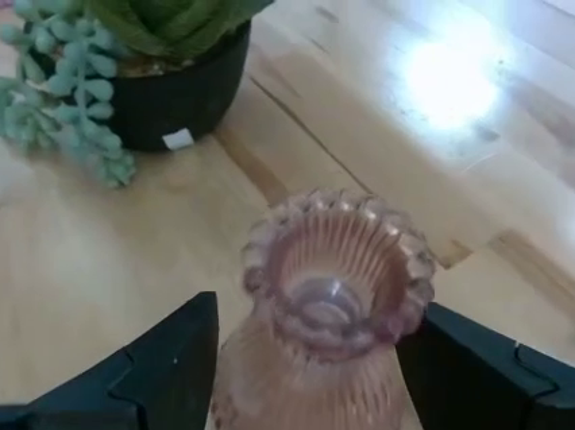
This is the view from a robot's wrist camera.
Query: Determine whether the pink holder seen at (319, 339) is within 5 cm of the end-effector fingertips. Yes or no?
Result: Yes
